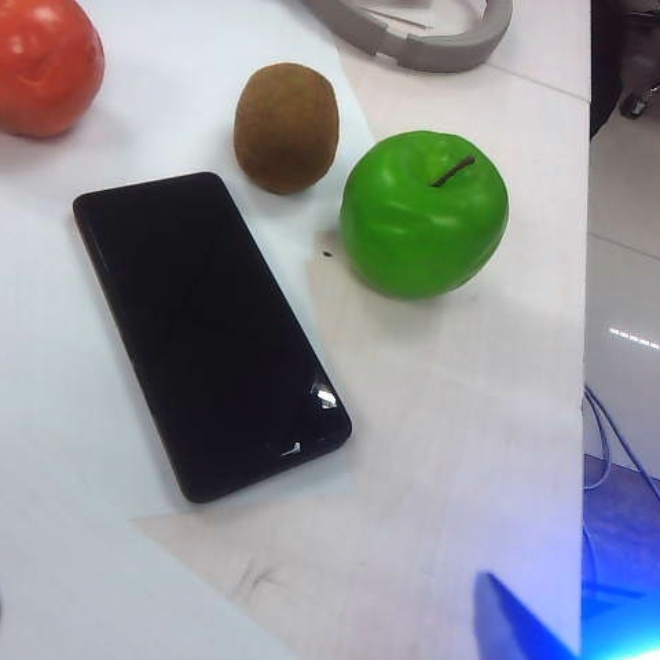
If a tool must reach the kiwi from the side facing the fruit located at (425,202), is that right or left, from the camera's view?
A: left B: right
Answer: B
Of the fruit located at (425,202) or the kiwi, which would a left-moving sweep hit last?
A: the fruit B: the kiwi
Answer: B
